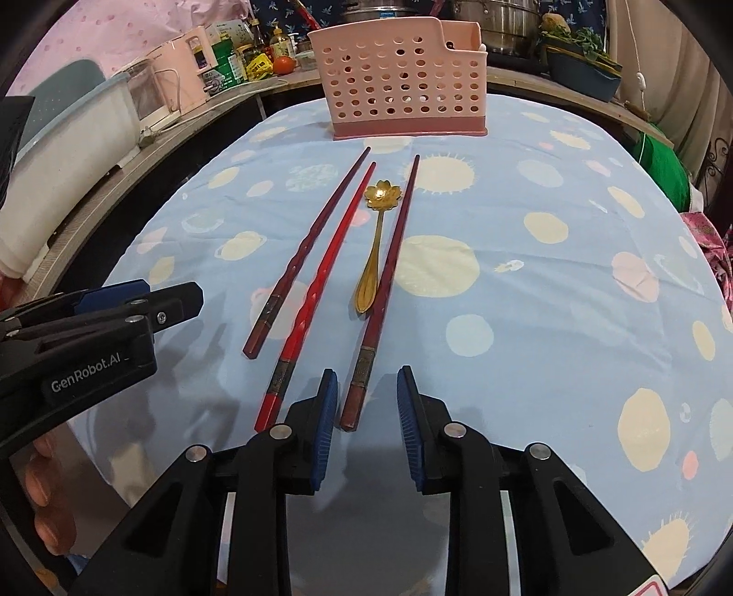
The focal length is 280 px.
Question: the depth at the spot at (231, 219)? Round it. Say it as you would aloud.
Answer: twenty-three centimetres

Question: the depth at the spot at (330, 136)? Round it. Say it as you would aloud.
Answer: thirty-one centimetres

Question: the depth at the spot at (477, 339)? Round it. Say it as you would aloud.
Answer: thirteen centimetres

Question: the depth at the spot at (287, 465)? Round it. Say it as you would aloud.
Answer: seven centimetres

